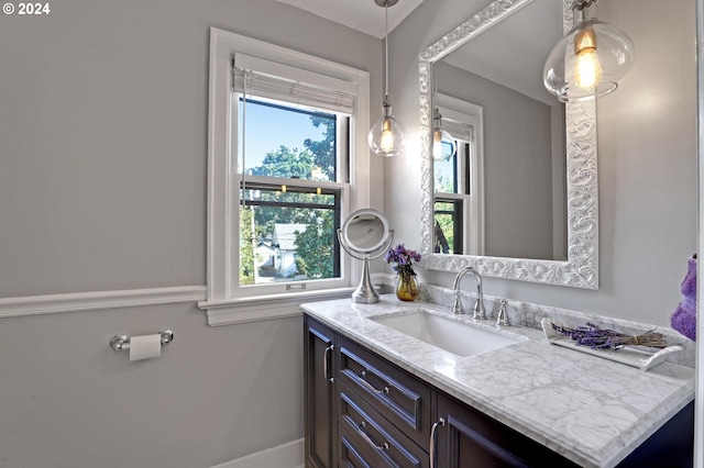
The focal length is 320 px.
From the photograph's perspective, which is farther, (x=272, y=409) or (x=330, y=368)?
(x=272, y=409)

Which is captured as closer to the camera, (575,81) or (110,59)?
(575,81)

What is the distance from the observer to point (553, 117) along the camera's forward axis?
1.19 meters

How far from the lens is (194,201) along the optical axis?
157cm

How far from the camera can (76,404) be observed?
1345 millimetres

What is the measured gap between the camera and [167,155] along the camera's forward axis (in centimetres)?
152

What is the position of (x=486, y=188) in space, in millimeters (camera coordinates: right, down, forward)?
(619, -210, 1464)

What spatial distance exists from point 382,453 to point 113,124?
1718mm

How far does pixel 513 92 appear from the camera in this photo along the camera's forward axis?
4.42 ft

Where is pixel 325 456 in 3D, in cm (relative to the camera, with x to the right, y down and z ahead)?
(-12, 102, 146)

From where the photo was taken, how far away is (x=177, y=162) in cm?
154

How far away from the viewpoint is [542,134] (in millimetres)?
1220

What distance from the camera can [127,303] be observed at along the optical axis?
142 centimetres

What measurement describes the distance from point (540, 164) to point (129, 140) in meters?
1.76

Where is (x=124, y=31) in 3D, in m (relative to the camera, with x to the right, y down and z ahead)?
(-1.02, -0.92, 1.44)

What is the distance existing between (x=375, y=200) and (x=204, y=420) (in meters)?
1.54

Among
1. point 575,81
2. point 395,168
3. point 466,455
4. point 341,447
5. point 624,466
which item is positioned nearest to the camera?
point 624,466

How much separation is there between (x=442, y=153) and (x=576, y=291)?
2.93 feet

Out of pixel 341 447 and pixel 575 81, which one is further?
pixel 341 447

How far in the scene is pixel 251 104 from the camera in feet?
5.77

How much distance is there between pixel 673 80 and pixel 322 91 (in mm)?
1520

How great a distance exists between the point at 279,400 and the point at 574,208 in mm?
1692

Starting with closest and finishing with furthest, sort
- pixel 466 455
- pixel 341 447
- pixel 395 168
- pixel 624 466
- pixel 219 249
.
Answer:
pixel 624 466 < pixel 466 455 < pixel 341 447 < pixel 219 249 < pixel 395 168
